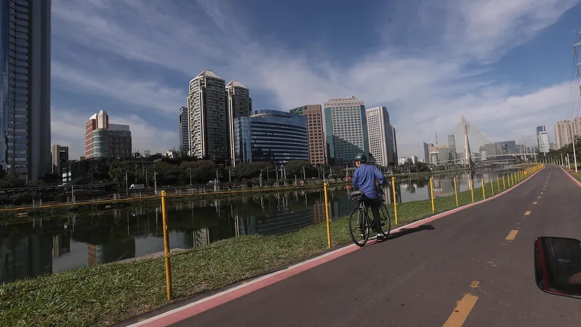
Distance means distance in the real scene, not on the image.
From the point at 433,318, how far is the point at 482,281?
59.7 inches

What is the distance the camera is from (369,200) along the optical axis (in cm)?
689

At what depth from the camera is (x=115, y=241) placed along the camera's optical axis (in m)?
21.9

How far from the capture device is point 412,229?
853 centimetres

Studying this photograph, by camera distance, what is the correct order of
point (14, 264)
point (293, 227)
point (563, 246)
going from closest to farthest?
point (563, 246) < point (14, 264) < point (293, 227)

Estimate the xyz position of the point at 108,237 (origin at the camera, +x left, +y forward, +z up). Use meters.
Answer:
(14.65, 24.20, -5.97)

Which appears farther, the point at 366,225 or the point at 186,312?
the point at 366,225

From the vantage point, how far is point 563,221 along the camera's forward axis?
28.9ft

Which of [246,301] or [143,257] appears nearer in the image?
[246,301]

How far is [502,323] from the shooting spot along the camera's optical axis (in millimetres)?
2967

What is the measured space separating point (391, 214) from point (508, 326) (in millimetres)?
11822

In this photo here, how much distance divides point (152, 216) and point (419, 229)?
3781 cm

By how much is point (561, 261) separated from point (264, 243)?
286 inches

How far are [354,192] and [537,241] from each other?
483 centimetres

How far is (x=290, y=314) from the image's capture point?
3.40 metres

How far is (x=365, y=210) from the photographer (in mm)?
6852

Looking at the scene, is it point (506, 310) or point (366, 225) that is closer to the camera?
point (506, 310)

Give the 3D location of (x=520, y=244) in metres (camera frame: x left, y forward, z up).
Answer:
(-4.69, 6.13, -1.65)

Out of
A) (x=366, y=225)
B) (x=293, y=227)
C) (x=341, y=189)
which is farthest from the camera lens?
(x=341, y=189)

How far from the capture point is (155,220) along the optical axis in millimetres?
34062

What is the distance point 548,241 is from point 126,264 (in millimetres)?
7800

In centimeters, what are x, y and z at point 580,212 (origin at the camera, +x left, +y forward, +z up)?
(-1006, 1044, -171)

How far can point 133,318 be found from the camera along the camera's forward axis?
11.7 feet
